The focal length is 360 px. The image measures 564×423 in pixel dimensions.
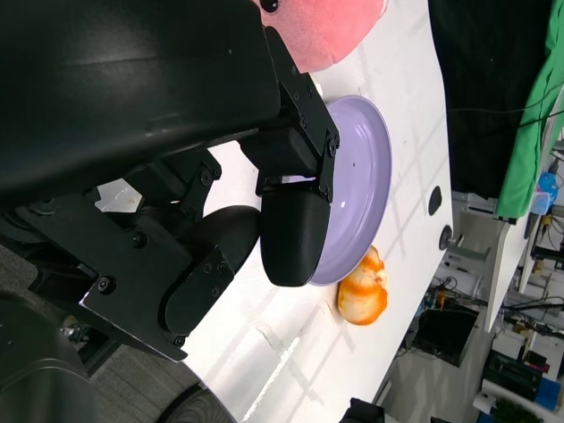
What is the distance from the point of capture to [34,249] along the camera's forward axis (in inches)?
3.00

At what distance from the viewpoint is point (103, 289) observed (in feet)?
0.261

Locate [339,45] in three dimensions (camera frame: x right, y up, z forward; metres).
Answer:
(0.036, 0.104, 0.220)

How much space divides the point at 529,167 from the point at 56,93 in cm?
105.8

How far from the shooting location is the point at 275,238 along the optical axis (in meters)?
0.132

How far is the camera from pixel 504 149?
87.8cm

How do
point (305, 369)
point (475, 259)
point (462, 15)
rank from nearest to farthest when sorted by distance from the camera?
1. point (305, 369)
2. point (462, 15)
3. point (475, 259)

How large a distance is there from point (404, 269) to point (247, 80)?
609mm

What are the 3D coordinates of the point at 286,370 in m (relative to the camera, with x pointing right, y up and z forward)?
(0.005, -0.188, 0.415)

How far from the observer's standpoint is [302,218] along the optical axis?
0.129 metres

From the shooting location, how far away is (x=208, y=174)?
0.133 m

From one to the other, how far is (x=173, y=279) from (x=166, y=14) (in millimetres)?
62

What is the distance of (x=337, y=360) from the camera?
0.512m

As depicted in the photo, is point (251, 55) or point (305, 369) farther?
point (305, 369)

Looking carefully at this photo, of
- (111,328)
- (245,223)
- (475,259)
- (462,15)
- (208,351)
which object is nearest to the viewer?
(111,328)

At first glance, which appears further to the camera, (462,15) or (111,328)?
(462,15)

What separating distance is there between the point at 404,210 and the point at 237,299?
35.1 centimetres

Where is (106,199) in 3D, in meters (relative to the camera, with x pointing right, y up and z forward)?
(-0.106, 0.007, 0.215)

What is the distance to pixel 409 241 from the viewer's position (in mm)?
618

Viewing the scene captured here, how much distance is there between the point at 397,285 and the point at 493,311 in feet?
3.184

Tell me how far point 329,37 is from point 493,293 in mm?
1331

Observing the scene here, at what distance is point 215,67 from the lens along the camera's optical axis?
0.076 meters

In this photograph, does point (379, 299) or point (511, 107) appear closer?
point (379, 299)
